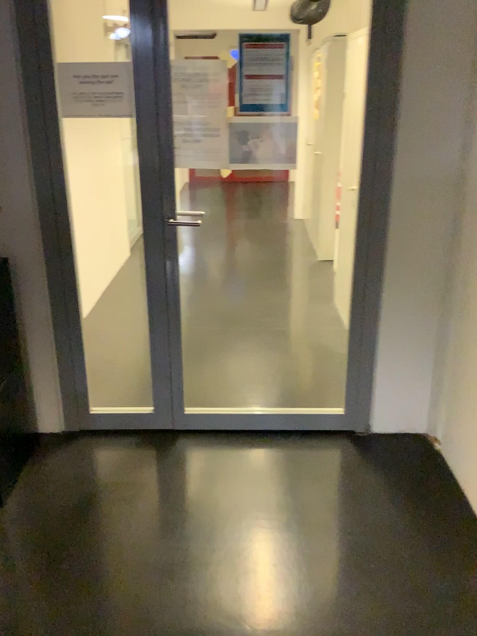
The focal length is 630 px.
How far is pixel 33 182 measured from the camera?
2658 mm

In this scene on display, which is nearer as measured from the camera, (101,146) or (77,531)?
(77,531)

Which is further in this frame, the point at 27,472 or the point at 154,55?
the point at 27,472

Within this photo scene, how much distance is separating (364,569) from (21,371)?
1.78 m

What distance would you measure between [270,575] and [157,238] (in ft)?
4.74

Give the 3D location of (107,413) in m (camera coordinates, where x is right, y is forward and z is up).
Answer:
(-0.65, 3.10, -0.47)

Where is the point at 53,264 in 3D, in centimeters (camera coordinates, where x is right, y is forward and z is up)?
(-82, 280, 23)

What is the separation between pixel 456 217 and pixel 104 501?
1.88 metres

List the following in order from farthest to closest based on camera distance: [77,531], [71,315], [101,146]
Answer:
1. [101,146]
2. [71,315]
3. [77,531]

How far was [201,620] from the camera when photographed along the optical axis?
1.97m

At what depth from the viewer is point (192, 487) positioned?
8.68 feet

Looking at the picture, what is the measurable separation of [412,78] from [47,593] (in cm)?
232

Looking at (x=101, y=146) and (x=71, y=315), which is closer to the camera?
(x=71, y=315)

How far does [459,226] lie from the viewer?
2651 mm

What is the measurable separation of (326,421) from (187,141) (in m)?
1.47

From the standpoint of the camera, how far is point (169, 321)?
114 inches

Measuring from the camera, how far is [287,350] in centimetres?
397

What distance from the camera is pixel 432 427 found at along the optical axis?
2962mm

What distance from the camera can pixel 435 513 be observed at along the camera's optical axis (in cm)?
246

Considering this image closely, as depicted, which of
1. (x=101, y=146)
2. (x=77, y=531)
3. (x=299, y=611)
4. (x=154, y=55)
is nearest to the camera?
(x=299, y=611)

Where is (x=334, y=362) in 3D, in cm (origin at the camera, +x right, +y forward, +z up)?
(59, 384, -27)

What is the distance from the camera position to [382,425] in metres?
3.04

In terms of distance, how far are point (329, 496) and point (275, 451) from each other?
16.3 inches
